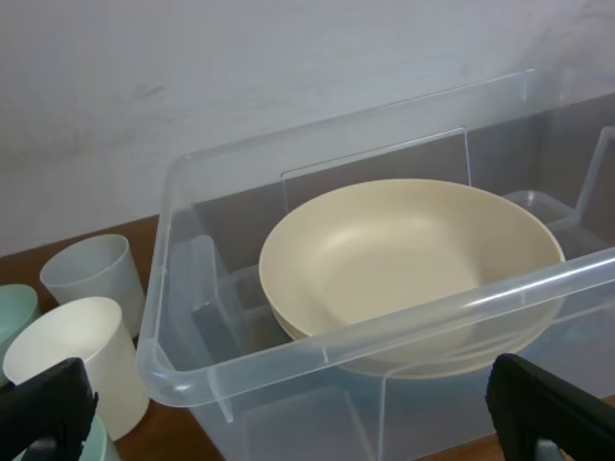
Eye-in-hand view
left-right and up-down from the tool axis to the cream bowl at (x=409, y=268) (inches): right by 4, then down by 4
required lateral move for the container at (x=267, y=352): left
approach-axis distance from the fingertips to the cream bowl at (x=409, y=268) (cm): 23
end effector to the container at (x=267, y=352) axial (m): 0.06
